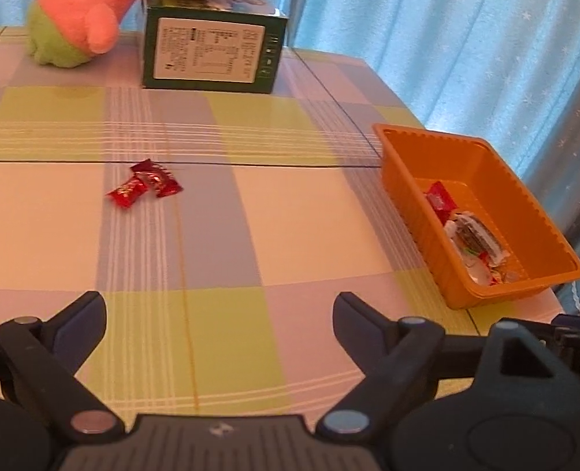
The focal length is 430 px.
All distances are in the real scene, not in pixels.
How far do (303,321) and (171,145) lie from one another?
266 millimetres

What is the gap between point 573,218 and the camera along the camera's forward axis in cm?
119.0

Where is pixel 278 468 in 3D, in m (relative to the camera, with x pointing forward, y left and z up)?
(0.054, 0.000, -0.032)

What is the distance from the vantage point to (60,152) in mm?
432

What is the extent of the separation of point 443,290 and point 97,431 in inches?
16.82

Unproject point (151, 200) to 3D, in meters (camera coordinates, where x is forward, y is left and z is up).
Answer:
(0.425, 0.141, 0.035)

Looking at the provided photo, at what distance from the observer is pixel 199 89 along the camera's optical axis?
1.975ft

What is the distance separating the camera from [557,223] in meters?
1.231

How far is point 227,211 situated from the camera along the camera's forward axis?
1.459 feet

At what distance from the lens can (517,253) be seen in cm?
52.2

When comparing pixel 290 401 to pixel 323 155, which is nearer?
pixel 290 401

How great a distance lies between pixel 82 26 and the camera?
51.0cm

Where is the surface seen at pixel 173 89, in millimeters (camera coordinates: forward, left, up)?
(586, 166, 212)

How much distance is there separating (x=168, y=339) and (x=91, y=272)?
0.092 meters

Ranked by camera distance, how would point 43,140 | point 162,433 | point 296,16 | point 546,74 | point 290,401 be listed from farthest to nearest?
point 546,74, point 296,16, point 43,140, point 290,401, point 162,433

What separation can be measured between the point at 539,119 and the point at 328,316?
939 mm

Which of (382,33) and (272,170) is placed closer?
(272,170)

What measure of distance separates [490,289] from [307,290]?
0.569 ft

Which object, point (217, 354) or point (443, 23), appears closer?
point (217, 354)

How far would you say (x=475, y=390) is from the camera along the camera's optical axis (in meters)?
0.070

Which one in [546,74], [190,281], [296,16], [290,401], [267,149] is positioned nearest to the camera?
[290,401]

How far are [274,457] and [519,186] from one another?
1.911 feet

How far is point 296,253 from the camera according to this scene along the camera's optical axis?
0.429 metres
